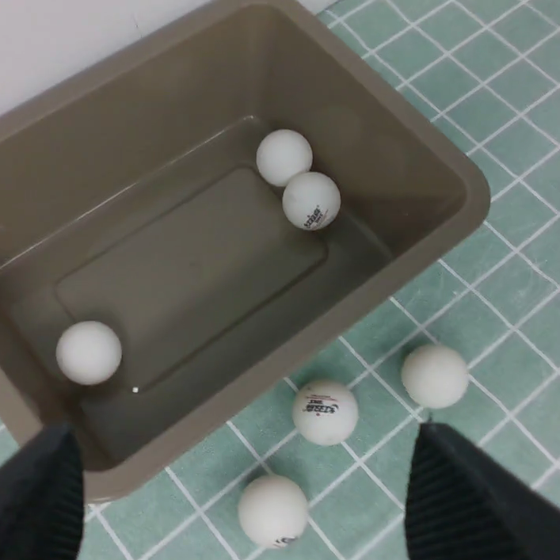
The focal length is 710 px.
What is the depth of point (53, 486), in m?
0.10
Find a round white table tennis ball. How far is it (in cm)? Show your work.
Pixel: (275, 504)
Edge pixels: (238, 511), (307, 511)
Size in the image = 307 - 238 = 69 px
True size ≈ 3.9 cm
Depth = focal length × true size / size in the image = 710 × 3.9 / 69 = 40.1 cm
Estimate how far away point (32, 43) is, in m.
0.39
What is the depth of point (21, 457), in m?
0.10
